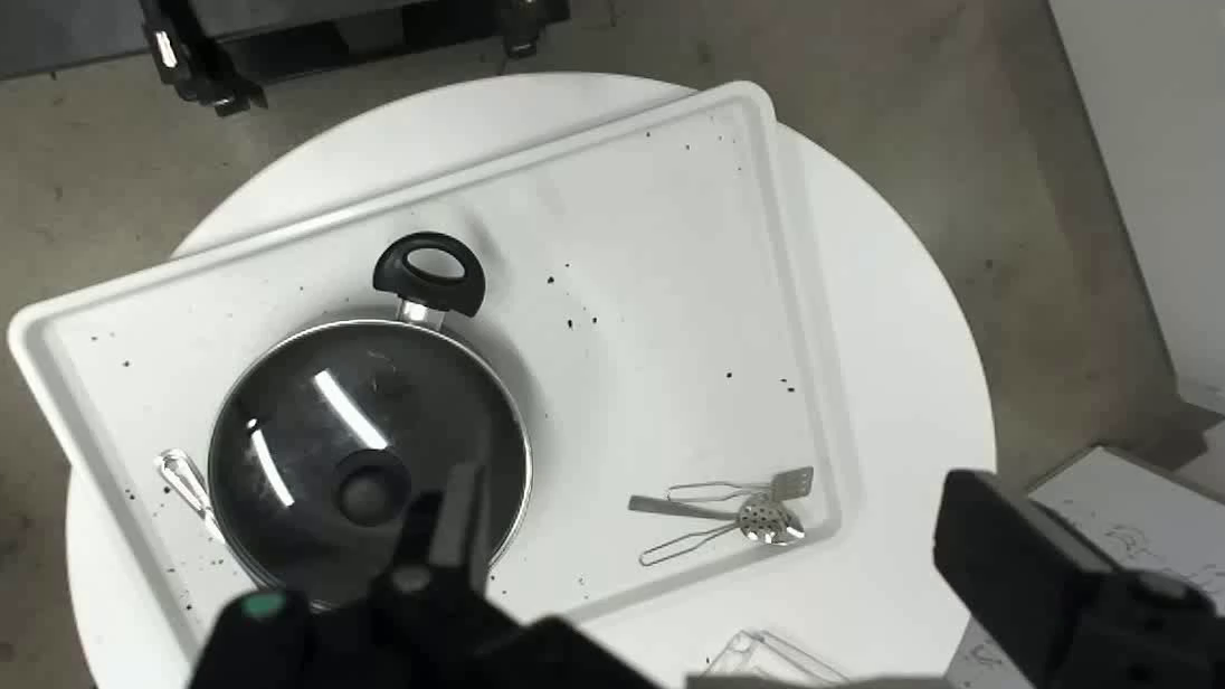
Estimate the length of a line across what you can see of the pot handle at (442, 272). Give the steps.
Real size ≈ 8.1 cm
Opposite edges: (383, 252), (484, 287)
Size in pixels = √((484 − 383)² + (287 − 252)²) = 107 px
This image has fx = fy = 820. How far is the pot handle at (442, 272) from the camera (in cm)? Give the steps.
Depth = focal length × real size / size in pixels = 820 × 8.1 / 107 = 62.1 cm
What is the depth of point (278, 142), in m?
1.412
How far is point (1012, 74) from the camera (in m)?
1.543
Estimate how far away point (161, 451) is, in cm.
73.3
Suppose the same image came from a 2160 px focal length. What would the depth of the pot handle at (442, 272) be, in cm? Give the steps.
Depth = focal length × real size / size in pixels = 2160 × 8.1 / 107 = 163.5 cm
